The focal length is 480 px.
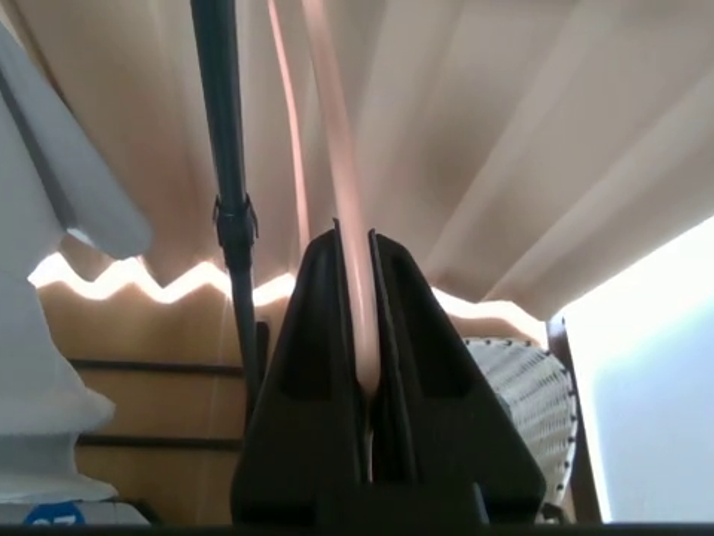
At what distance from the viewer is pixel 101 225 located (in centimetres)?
70.5

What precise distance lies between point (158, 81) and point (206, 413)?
2.280ft

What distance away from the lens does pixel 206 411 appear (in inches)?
38.82

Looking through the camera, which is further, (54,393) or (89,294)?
(89,294)

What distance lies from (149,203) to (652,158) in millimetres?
748

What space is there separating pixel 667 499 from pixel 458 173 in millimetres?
640

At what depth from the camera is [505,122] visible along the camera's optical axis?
649mm

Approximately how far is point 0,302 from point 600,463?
3.395ft

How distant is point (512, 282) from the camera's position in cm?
114.4

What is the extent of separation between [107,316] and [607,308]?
1032 mm

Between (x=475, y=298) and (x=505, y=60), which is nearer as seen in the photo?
(x=505, y=60)

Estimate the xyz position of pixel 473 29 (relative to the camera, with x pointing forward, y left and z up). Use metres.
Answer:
(0.510, -0.120, 0.246)

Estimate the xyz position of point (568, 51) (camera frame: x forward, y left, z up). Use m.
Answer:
(0.553, -0.234, 0.239)

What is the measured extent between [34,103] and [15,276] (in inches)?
7.07

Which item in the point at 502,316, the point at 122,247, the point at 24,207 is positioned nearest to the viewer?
the point at 24,207

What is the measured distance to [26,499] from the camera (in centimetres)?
55.7

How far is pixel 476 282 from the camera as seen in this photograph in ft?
3.763

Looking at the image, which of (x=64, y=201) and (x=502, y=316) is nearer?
(x=64, y=201)

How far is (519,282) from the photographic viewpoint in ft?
3.755

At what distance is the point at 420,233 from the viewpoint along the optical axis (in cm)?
92.2

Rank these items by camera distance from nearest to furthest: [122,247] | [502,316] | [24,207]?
[24,207]
[122,247]
[502,316]

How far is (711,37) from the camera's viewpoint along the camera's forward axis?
0.541m

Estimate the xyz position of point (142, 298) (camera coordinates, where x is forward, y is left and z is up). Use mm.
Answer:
(1033, 472, -68)
